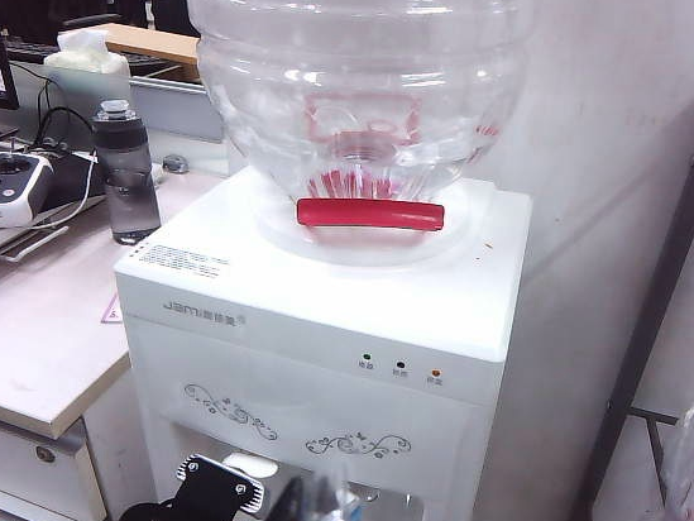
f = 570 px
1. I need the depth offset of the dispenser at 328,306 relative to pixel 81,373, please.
roughly -0.228 m
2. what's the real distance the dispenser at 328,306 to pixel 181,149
roughly 0.804 m
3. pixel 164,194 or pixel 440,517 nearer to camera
pixel 440,517
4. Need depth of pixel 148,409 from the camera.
roughly 0.504 m
